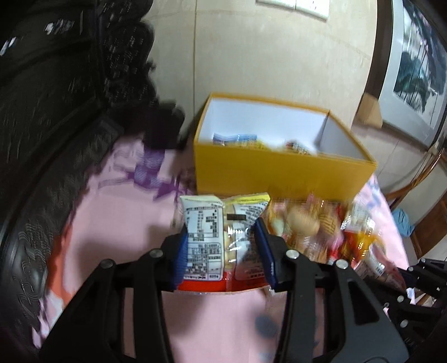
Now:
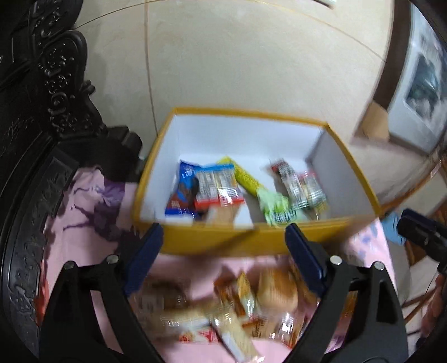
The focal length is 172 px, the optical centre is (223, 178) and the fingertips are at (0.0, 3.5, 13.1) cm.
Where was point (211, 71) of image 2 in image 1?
[241, 67]
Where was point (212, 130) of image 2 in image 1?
[240, 112]
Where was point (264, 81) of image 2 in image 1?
[279, 77]
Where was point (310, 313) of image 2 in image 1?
[330, 245]
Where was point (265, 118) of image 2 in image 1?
[280, 105]
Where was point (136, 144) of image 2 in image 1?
[181, 116]
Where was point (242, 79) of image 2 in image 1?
[263, 74]
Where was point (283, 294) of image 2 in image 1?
[307, 214]
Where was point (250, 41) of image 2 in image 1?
[269, 46]
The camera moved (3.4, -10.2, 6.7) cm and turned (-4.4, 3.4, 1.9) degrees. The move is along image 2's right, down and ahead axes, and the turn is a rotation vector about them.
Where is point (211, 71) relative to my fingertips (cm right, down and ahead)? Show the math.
In image 1: (241, 67)
Lens distortion: too large to triangulate
Estimated depth ≈ 24.6 cm
Right of the camera ≈ -2.0 cm
Down from the camera ≈ -17.8 cm
From the fingertips = (right, down, depth) − fingertips = (-2.0, -17.8, 24.6) − (0.0, 3.5, 13.1) = (-2.0, -21.3, 11.5) cm
Between the fingers? no
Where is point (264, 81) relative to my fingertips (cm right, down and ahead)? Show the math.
In image 1: (279, 77)
Lens distortion: too large to triangulate
Estimated depth ≈ 26.1 cm
Right of the camera ≈ 7.3 cm
Down from the camera ≈ -16.9 cm
From the fingertips = (right, down, depth) − fingertips = (7.3, -16.9, 26.1) − (0.0, 3.5, 13.1) = (7.3, -20.4, 13.0) cm
Between the fingers? no
